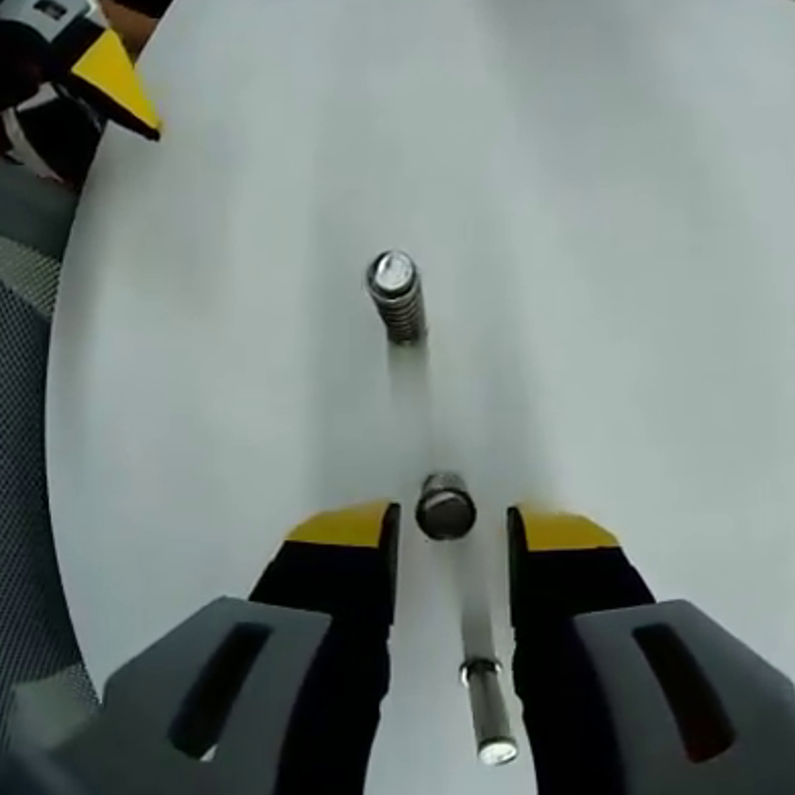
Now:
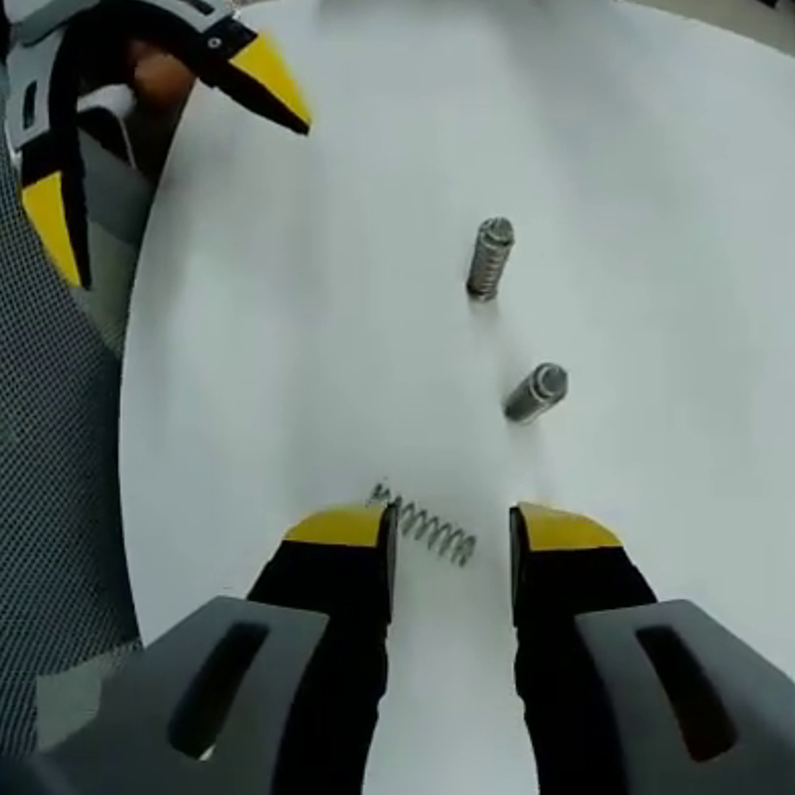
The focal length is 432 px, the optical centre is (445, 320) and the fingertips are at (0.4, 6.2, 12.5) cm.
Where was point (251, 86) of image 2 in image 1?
[95, 94]
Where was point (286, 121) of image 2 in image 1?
[143, 133]
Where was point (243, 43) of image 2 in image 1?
[86, 47]
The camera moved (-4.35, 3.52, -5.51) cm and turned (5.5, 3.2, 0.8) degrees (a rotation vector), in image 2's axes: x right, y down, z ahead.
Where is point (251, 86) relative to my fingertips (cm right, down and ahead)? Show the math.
Same point in image 1: (95, 94)
Lens distortion: too large to triangulate
Depth ≈ 15.8 cm
Right of the camera ≈ -8.6 cm
Down from the camera ≈ -10.4 cm
From the fingertips = (right, down, depth) - fingertips = (-8.6, -10.4, 15.8) - (0.4, 6.2, 12.5) = (-9.0, -16.6, 3.3) cm
Between the fingers? no
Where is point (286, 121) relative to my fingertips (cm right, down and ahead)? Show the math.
Same point in image 1: (143, 133)
Lens distortion: too large to triangulate
Depth ≈ 17.5 cm
Right of the camera ≈ -7.3 cm
Down from the camera ≈ -9.2 cm
From the fingertips = (right, down, depth) - fingertips = (-7.3, -9.2, 17.5) - (0.4, 6.2, 12.5) = (-7.7, -15.4, 5.0) cm
Between the fingers? no
